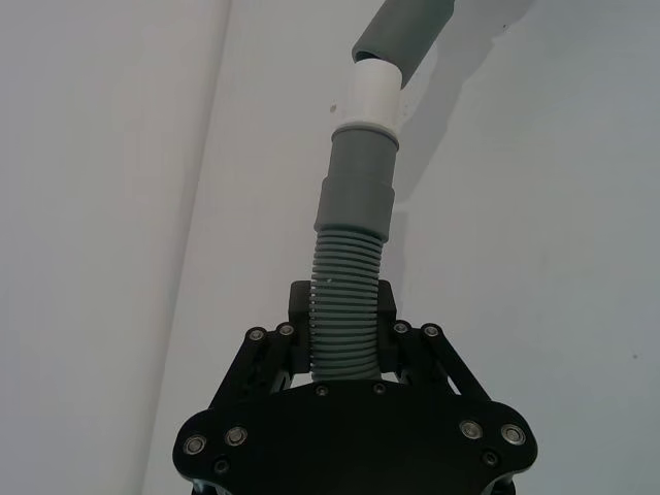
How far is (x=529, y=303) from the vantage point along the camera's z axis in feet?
0.640

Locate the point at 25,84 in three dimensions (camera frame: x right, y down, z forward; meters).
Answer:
(-0.257, -0.140, 0.340)

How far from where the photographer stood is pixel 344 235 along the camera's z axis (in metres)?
0.155

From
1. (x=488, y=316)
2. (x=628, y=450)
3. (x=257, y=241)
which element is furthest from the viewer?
(x=257, y=241)

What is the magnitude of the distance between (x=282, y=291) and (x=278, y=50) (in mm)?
255

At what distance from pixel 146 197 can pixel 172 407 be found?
216 millimetres

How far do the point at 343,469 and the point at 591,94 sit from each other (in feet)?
0.742

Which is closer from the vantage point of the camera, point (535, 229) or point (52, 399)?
point (535, 229)

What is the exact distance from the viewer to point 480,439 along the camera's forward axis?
10.1 centimetres

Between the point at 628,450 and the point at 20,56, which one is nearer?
the point at 628,450

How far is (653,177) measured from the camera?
0.185 meters

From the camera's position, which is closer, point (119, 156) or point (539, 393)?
point (539, 393)

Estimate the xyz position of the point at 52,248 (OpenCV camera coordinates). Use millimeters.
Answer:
(-235, -1, 341)

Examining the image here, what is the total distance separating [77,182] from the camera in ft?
1.197

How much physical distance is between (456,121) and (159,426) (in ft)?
1.019

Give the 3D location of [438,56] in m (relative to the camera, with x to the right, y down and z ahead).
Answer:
(0.077, -0.135, 0.282)

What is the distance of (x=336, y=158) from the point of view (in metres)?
0.162

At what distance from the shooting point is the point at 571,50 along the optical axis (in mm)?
230

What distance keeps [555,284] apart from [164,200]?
14.50 inches

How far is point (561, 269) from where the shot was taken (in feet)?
0.631

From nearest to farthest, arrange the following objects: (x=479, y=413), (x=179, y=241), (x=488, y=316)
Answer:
1. (x=479, y=413)
2. (x=488, y=316)
3. (x=179, y=241)

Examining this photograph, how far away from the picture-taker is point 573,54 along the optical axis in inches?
8.98

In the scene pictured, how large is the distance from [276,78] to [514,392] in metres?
0.331
